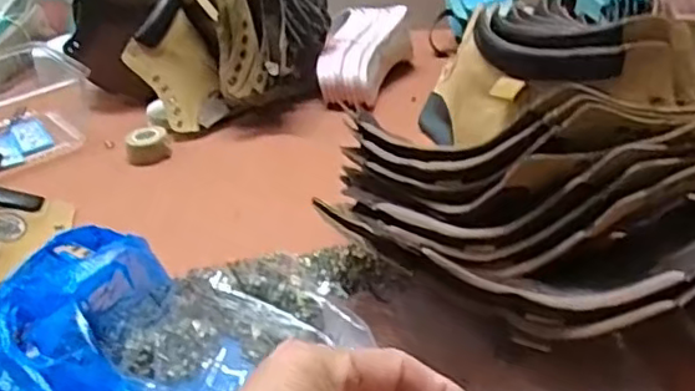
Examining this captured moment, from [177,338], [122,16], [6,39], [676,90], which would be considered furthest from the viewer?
[6,39]

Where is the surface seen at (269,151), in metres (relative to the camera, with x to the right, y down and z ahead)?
(-0.085, -0.048, 0.765)

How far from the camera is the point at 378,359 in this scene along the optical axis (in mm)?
255

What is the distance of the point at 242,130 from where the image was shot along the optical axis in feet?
2.67

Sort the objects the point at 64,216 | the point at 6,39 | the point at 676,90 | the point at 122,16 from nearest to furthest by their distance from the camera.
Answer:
the point at 676,90 → the point at 64,216 → the point at 122,16 → the point at 6,39

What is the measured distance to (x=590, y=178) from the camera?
447mm

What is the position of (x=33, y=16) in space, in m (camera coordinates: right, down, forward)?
(-0.512, -0.291, 1.116)

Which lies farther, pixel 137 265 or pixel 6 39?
pixel 6 39

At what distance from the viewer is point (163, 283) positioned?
55.0 centimetres

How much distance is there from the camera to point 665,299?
1.352ft

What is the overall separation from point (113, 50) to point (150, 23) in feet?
0.22

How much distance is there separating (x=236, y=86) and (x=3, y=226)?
28.6 centimetres

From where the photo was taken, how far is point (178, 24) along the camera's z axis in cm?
84.6

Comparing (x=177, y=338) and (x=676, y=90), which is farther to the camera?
(x=676, y=90)

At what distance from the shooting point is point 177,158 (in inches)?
31.04

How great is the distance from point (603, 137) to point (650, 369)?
151 mm

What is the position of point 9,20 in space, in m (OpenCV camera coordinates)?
(-0.534, -0.277, 1.079)

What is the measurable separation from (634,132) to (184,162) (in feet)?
1.55

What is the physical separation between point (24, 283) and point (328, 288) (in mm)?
223

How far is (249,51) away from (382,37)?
176mm

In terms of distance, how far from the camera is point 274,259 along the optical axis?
1.900 feet

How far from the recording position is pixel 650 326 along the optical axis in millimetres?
485

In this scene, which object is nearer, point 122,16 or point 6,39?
point 122,16
